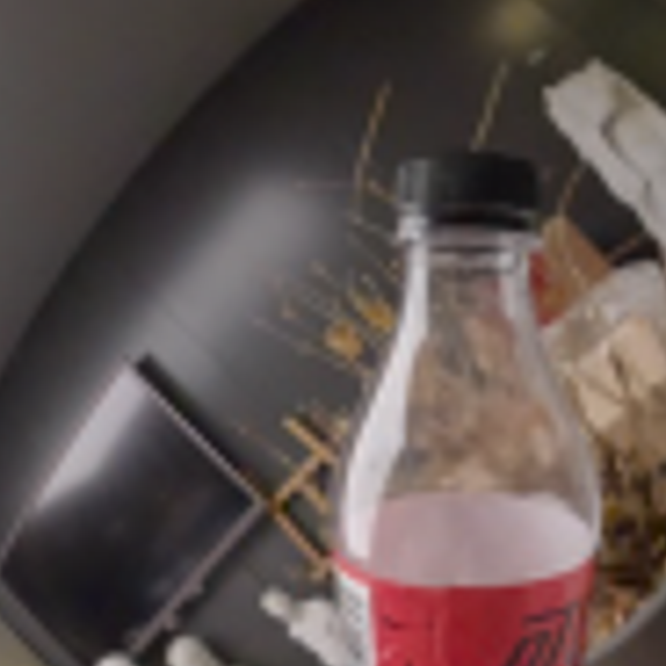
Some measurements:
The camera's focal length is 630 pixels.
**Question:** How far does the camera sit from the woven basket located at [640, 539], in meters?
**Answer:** 0.37 metres

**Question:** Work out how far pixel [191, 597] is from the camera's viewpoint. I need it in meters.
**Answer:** 2.76 metres

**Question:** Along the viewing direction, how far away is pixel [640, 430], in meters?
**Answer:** 0.57 metres

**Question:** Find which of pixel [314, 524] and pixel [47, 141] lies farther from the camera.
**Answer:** Pixel [314, 524]

